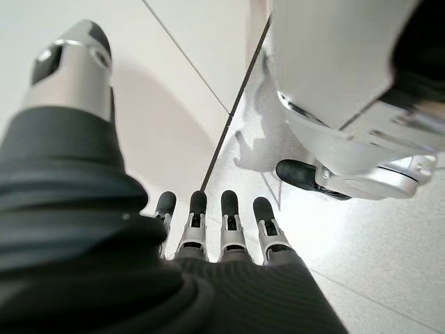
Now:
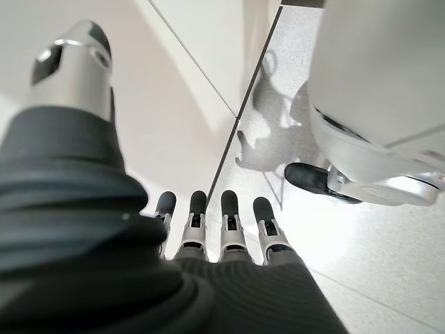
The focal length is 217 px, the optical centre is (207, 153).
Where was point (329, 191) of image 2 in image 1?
[318, 186]
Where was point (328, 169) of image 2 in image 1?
[316, 165]
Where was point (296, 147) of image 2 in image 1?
[287, 145]
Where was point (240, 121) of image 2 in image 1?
[236, 119]
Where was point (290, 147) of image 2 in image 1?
[282, 145]
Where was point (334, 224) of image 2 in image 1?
[323, 220]
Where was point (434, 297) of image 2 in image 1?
[418, 292]
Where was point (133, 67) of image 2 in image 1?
[124, 61]
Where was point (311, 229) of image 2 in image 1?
[301, 225]
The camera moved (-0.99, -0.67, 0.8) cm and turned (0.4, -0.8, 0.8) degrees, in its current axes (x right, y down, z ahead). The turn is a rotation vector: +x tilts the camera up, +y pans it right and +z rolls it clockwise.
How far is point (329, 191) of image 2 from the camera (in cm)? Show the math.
Match in image 1: (318, 186)
Lens distortion: small
Corrected for the turn = (318, 186) rotated by (-0.4, 0.8, -0.8) degrees = (322, 186)
Parallax in x = 322 - 329 = -7 px, too small to triangulate
Depth by eye: about 55.6 cm
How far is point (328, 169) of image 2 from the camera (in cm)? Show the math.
Match in image 1: (316, 165)
Lens distortion: small
Corrected for the turn = (316, 165) rotated by (-0.4, 0.8, -0.8) degrees = (320, 165)
Parallax in x = 320 - 328 = -8 px, too small to triangulate
Depth by eye: about 59.8 cm
